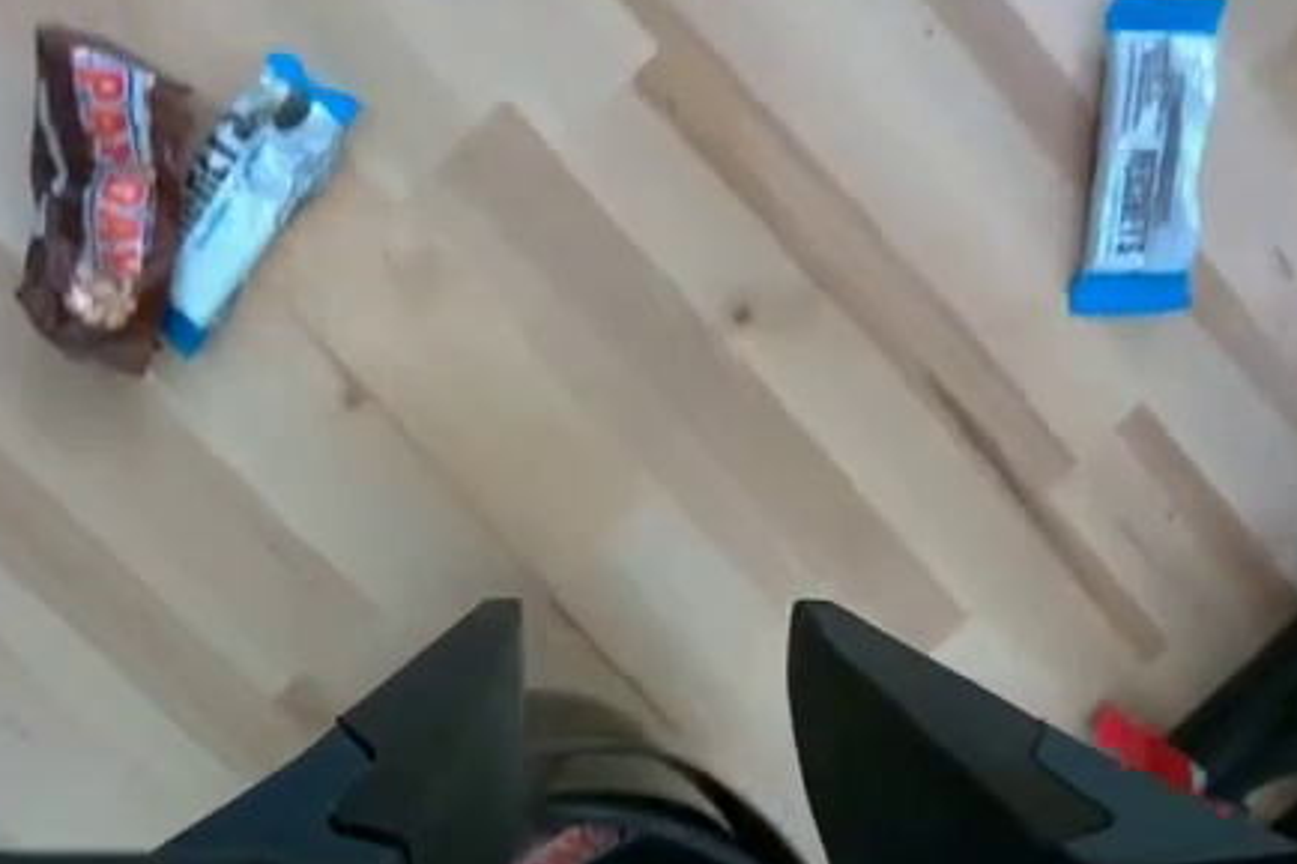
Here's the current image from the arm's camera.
> How far away from the viewer does the brown candy bar at 112,136 sit?
A: 25.1 centimeters
B: 11.9 centimeters
A
> What's the minimum gripper opening that fits around the brown candy bar at 112,136?
A: 1.0 centimeters
B: 3.9 centimeters
C: 7.9 centimeters
D: 1.9 centimeters
B
> how long is the brown candy bar at 112,136
A: 8.1 centimeters
B: 3.9 centimeters
A
